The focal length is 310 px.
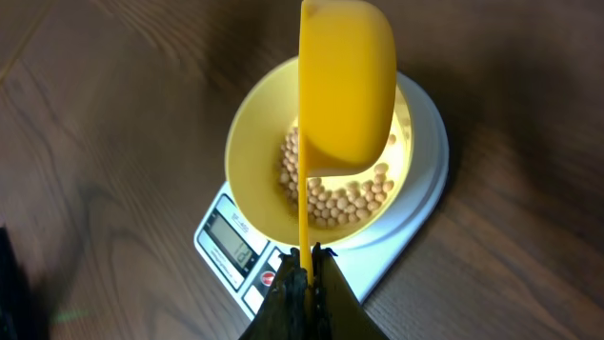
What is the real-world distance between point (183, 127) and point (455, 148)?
28.7 cm

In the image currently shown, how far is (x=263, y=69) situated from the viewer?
1.075ft

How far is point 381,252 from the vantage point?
0.206m

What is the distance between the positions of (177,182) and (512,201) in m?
0.308

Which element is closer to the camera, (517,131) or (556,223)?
(556,223)

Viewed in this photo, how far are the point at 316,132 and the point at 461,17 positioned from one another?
0.222 metres

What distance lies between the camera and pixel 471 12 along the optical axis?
0.800 feet

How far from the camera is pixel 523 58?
8.62 inches

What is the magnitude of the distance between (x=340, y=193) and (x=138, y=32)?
1.430ft

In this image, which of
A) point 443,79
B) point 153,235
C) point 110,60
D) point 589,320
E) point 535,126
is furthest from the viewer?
point 110,60

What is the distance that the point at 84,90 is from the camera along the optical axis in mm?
488

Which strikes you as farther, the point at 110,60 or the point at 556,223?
the point at 110,60

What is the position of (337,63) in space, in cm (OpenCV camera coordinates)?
(1.1, -3.4, 9.8)

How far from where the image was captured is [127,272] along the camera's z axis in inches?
13.42

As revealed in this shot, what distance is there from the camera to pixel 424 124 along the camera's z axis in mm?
195

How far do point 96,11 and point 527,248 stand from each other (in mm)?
697

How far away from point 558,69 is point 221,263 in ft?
0.958

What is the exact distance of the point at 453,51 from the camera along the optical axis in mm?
242

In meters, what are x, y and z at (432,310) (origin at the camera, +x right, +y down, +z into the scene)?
(0.086, 0.093, 0.204)

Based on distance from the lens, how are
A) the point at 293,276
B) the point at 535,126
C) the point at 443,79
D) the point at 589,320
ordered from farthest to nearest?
the point at 443,79
the point at 535,126
the point at 589,320
the point at 293,276

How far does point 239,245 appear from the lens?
261 mm

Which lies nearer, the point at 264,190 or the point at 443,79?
the point at 264,190

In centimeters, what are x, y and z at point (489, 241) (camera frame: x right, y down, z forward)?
(12.1, 4.6, 20.1)
